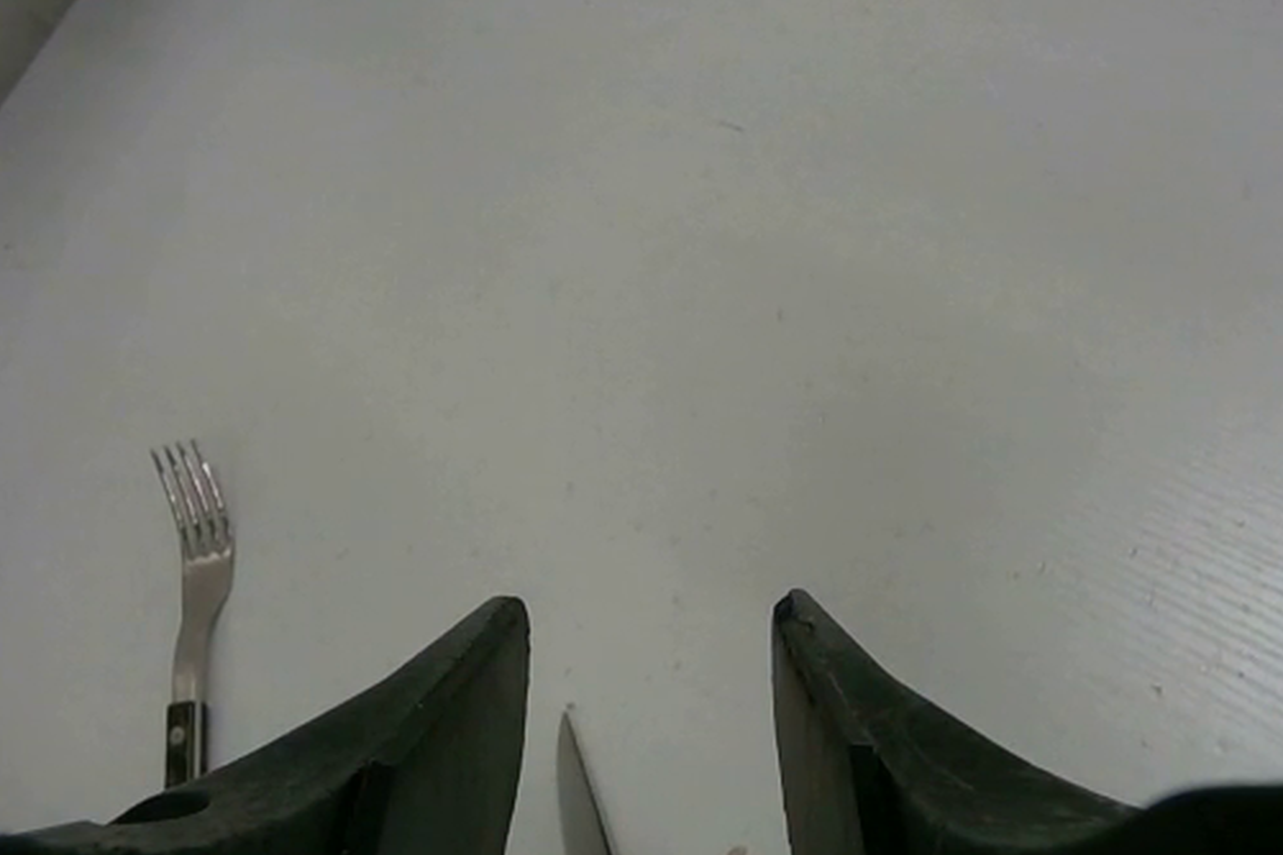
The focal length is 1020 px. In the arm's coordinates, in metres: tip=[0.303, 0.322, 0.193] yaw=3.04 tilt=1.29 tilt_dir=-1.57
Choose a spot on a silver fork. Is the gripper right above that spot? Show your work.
Silver fork: at (185, 472)
Spot straight below the gripper: (848, 757)
Gap right in the image ≈ -0.258 m
Gap up in the image ≈ 0.121 m
Image right, in the arm's axes = (cos(yaw), sin(yaw)) = (cos(3.04), sin(3.04)) = (-0.995, 0.101)
Image up, in the arm's axes = (-sin(yaw), cos(yaw)) = (-0.101, -0.995)
Move = gap right × image right + gap up × image up = -0.258 × (-0.995, 0.101) + 0.121 × (-0.101, -0.995) = (0.244, -0.146) m
Goal = tip + move = (0.303, 0.322) + (0.244, -0.146) = (0.547, 0.176) m
Length of the move = √(0.244² + (-0.146)²) = 0.284 m
Lined up (within 0.02 m)? 0.284 ≥ 0.02, so no
